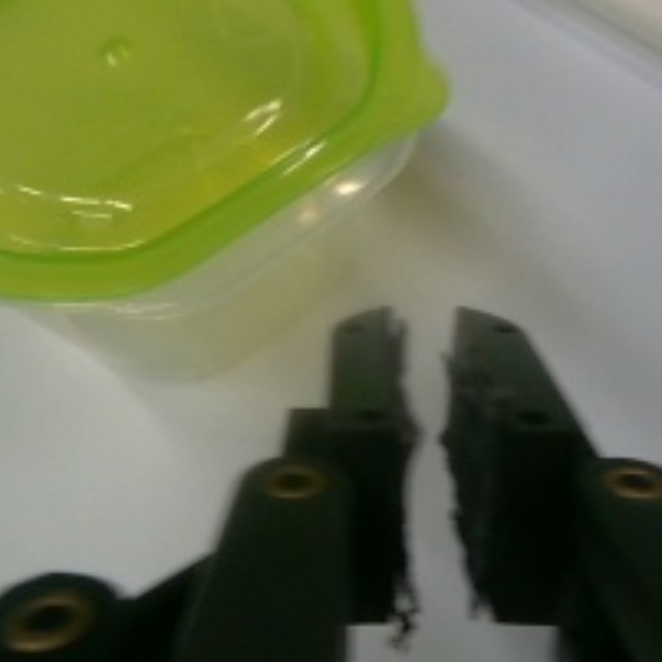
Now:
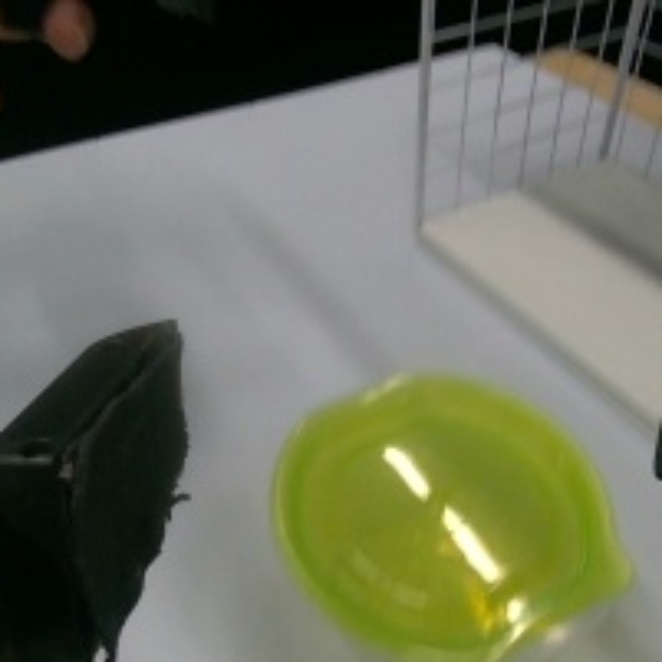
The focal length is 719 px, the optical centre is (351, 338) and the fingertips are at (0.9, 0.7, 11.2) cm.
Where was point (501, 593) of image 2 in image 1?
[236, 157]
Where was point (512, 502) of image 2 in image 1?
[240, 36]
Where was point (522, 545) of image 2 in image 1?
[265, 91]
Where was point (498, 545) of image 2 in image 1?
[226, 98]
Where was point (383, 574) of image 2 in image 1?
[45, 192]
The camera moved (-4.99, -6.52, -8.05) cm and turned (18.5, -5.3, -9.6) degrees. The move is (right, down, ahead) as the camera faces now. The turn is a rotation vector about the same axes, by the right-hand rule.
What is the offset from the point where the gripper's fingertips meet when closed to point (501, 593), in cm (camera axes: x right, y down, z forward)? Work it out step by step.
In image 1: (236, 157)
Lens distortion: small
Without the rotation = (236, 157) rotated by (-18.5, 5.3, 9.6) degrees = (317, 382)
Parallax in y = 382 - 593 = -211 px
Pixels from centre = 382 - 338 = 44 px
Depth = (focal length * move down - pixels from centre * move ahead) / parallax = (719 * (-6.52) - 44 * (-8.05)) / (-211) = (-4687.88 - (-354.2)) / (-211) = -4333.68 / (-211) = 20.5 cm
Right of the camera = (x - centre x) * depth / focal length = (501 - 351) * 20.5 / 719 = 4.3 cm
Down from the camera = (y - centre y) * depth / focal length = (593 - 338) * 20.5 / 719 = 7.3 cm
From the fingertips = (right, down, depth) - fingertips = (4.3, 7.3, 20.5) - (0.9, 0.7, 11.2) = (3.4, 6.6, 9.3) cm
Between the fingers? no
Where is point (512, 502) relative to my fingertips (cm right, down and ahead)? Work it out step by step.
In image 1: (240, 36)
Lens distortion: small
Without the rotation = (240, 36) rotated by (-18.5, 5.3, 9.6) degrees = (342, 277)
Parallax in y = 277 - 502 = -225 px
Pixels from centre = 277 - 338 = -61 px
Depth = (focal length * move down - pixels from centre * move ahead) / parallax = (719 * (-6.52) - (-61) * (-8.05)) / (-225) = (-4687.88 - 491.05) / (-225) = -5178.93 / (-225) = 23.0 cm
Right of the camera = (x - centre x) * depth / focal length = (512 - 351) * 23.0 / 719 = 5.2 cm
Down from the camera = (y - centre y) * depth / focal length = (502 - 338) * 23.0 / 719 = 5.2 cm
From the fingertips = (right, down, depth) - fingertips = (5.2, 5.2, 23.0) - (0.9, 0.7, 11.2) = (4.3, 4.5, 11.8) cm
Between the fingers? no
